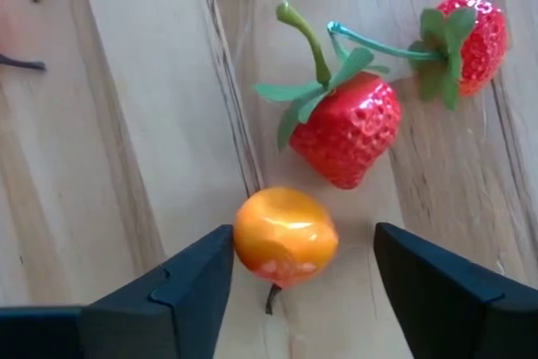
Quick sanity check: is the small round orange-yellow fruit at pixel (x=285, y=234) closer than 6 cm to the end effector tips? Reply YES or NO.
YES.
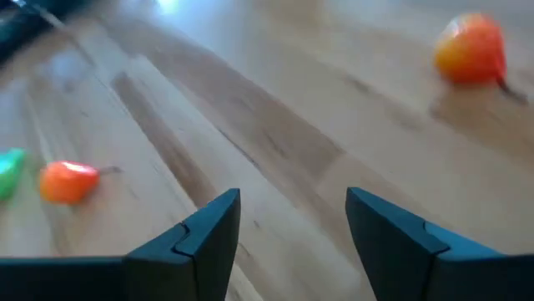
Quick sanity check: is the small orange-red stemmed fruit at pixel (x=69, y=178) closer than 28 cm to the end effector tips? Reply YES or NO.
YES.
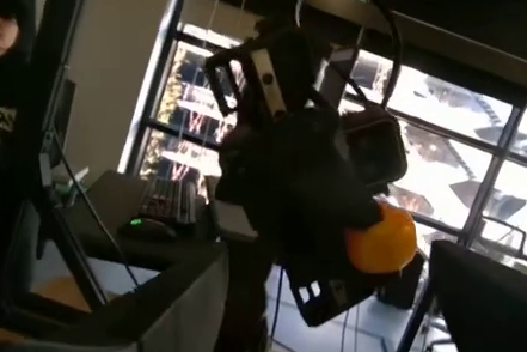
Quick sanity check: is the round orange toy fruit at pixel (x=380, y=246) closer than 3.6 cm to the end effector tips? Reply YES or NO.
NO.
